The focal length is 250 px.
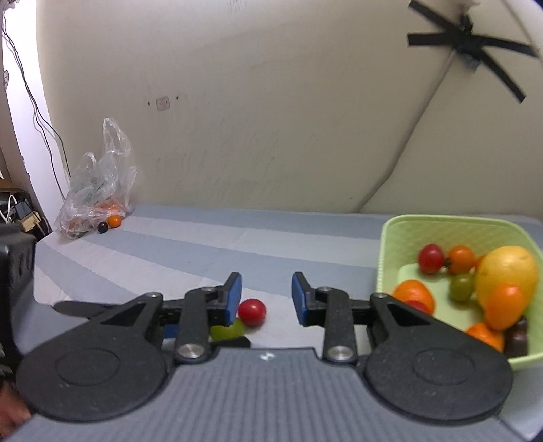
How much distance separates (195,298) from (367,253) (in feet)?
0.790

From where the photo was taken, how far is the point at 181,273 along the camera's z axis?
0.994 feet

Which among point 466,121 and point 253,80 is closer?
point 466,121

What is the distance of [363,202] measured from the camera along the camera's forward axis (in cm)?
37.5

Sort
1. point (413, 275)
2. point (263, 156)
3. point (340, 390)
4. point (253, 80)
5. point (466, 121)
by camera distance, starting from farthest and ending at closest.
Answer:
point (263, 156)
point (253, 80)
point (466, 121)
point (413, 275)
point (340, 390)

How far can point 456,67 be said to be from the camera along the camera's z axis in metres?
0.219

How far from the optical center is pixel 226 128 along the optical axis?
0.398 meters

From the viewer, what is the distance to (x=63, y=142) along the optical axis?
61.6cm

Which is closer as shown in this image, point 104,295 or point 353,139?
point 104,295

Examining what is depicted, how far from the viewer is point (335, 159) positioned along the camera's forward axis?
0.359 meters

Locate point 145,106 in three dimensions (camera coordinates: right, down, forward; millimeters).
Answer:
(-241, -226, 433)

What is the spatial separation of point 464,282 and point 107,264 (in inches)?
18.46

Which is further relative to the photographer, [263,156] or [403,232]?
[263,156]

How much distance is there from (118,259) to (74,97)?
52.2cm

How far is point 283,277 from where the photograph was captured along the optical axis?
0.269 meters

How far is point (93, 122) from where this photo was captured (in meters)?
0.512

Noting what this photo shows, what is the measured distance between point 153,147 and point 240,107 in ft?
0.725

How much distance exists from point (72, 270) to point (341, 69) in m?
0.535

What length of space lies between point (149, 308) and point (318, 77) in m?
0.342

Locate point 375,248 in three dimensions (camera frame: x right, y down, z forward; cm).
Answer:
(13.5, 3.6, 28.7)

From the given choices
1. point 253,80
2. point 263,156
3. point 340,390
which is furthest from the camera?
point 263,156

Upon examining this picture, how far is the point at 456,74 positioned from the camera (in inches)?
8.82

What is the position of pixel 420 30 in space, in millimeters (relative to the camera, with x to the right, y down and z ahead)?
(203, -246, 214)
